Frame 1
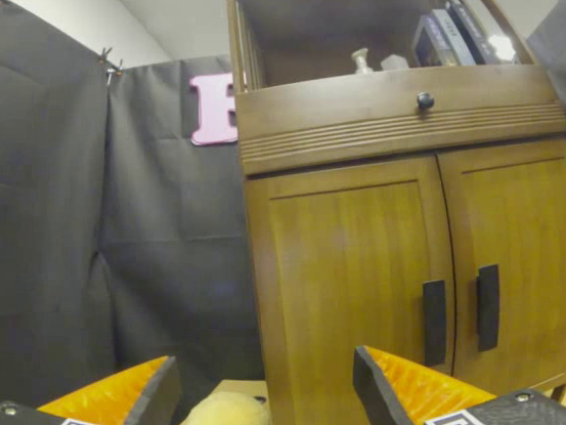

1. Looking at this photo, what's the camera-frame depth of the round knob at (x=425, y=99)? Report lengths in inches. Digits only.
15.8
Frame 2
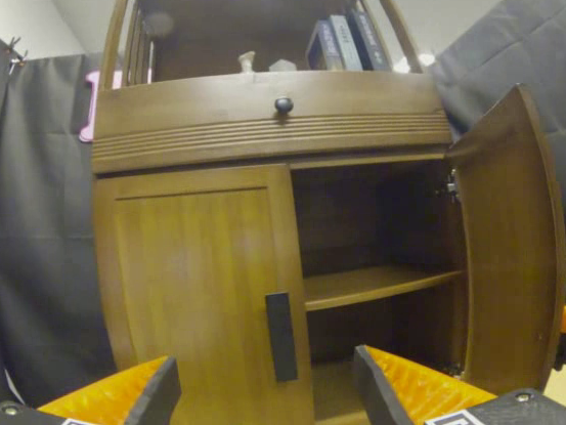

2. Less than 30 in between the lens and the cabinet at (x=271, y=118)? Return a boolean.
true
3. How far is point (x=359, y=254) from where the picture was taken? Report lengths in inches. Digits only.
34.2
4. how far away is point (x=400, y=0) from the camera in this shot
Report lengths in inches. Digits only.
68.6
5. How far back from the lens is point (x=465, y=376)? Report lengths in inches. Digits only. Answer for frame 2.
17.8
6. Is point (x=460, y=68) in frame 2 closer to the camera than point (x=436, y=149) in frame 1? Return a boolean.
false
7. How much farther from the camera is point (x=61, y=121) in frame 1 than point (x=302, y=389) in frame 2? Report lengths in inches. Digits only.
20.5
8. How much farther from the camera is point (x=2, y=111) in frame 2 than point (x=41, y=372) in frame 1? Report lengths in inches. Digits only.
9.1
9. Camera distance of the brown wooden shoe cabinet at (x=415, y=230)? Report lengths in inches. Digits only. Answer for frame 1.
15.8
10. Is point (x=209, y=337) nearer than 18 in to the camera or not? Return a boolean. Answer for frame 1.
false
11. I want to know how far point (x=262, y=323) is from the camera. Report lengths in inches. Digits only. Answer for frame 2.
17.5
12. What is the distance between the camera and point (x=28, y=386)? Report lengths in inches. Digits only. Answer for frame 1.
23.4
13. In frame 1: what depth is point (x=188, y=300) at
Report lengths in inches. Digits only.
41.2
